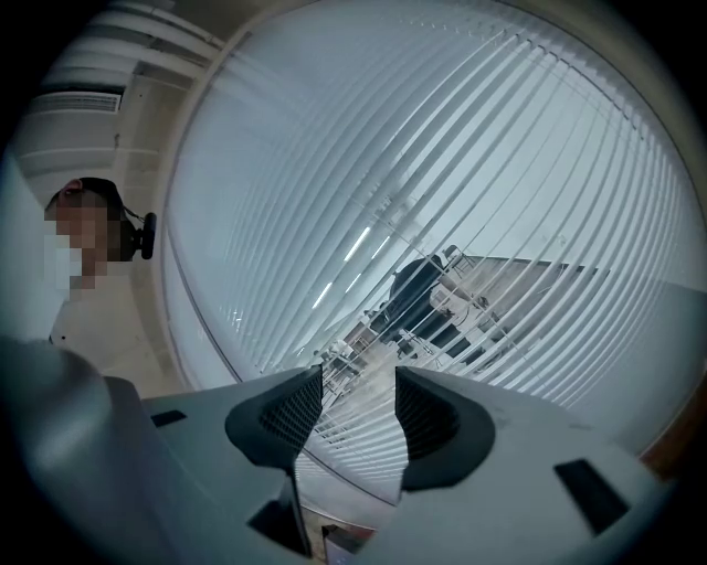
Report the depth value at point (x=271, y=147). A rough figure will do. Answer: roughly 225 mm
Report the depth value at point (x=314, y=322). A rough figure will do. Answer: roughly 260 mm
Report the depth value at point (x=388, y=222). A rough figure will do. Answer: roughly 184 mm
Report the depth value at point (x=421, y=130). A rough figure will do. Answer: roughly 144 mm
